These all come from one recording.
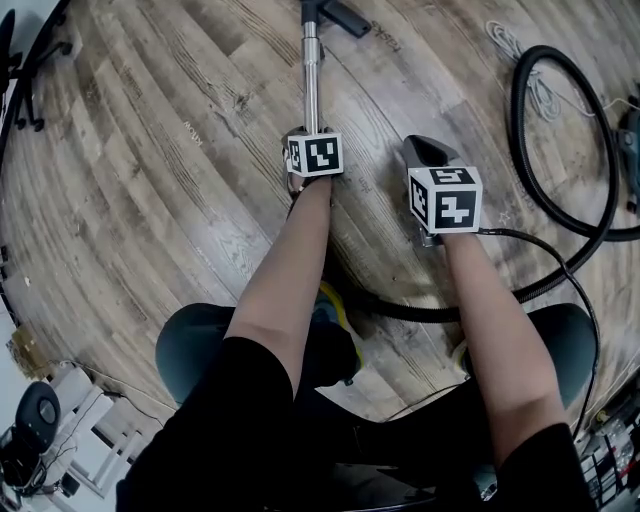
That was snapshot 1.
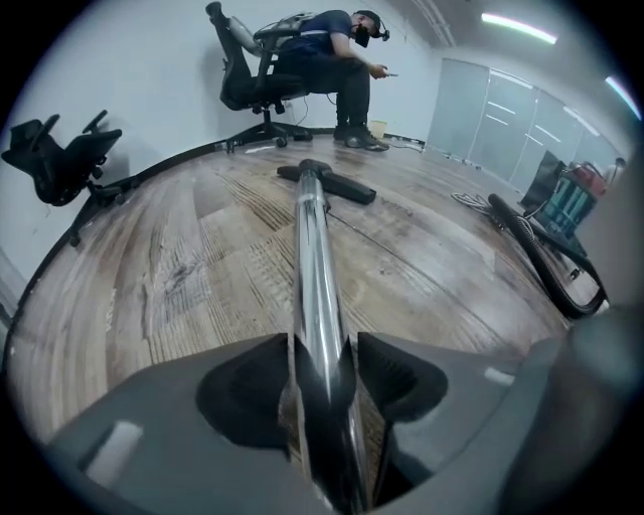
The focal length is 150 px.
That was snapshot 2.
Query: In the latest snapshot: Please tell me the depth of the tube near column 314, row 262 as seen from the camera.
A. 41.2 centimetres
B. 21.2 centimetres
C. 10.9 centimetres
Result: C. 10.9 centimetres
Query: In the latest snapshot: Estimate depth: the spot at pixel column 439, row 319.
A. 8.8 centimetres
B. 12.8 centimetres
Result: B. 12.8 centimetres
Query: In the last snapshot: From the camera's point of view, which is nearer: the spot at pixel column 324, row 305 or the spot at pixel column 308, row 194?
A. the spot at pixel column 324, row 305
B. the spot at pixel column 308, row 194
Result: A. the spot at pixel column 324, row 305
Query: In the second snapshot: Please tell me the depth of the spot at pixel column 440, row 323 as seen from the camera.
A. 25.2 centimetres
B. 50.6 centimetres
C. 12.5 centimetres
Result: C. 12.5 centimetres
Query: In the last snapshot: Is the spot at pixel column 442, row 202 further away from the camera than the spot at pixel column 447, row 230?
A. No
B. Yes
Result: B. Yes
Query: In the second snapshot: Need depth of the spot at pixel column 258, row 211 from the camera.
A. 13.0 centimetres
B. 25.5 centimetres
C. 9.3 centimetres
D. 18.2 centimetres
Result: B. 25.5 centimetres
